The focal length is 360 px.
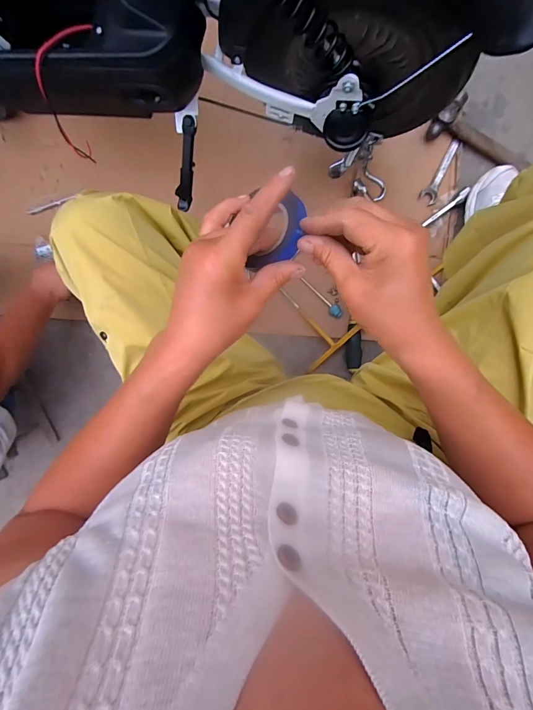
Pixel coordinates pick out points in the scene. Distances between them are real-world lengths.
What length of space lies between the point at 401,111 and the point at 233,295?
0.576m

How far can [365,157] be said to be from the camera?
678 mm

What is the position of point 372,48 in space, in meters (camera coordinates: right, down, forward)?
(0.152, -0.442, 0.515)

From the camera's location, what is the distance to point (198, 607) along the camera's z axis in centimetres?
15.4

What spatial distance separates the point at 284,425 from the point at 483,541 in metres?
0.140

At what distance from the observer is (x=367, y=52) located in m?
0.519

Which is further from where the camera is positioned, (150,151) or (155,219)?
(150,151)

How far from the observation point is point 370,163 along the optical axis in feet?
2.701

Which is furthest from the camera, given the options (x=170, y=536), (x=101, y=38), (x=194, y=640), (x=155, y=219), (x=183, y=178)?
(x=183, y=178)

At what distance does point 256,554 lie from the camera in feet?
0.571

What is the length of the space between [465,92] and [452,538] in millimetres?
943

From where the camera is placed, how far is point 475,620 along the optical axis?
15.4cm

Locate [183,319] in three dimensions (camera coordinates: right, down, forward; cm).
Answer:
(-6.3, -2.7, 27.3)

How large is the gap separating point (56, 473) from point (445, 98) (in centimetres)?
76.4

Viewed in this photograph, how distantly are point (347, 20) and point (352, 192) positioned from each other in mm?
339

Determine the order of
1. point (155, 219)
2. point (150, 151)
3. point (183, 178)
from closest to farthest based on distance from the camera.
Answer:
point (155, 219) < point (183, 178) < point (150, 151)

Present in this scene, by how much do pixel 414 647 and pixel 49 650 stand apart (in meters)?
0.145

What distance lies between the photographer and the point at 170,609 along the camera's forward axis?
15.4 centimetres

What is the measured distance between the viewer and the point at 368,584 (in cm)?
16.4

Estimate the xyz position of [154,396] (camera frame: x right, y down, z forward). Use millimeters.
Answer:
(-90, 33, 286)

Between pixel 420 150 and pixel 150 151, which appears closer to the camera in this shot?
pixel 420 150

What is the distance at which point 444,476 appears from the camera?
0.239m

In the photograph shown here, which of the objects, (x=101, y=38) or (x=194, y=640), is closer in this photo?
(x=194, y=640)
